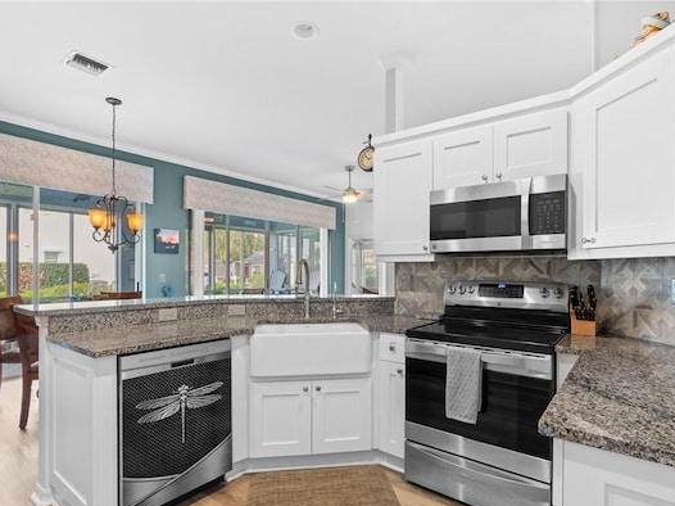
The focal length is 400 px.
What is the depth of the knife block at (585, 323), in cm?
217.0
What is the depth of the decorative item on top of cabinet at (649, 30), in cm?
173.6
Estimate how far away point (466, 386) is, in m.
2.047
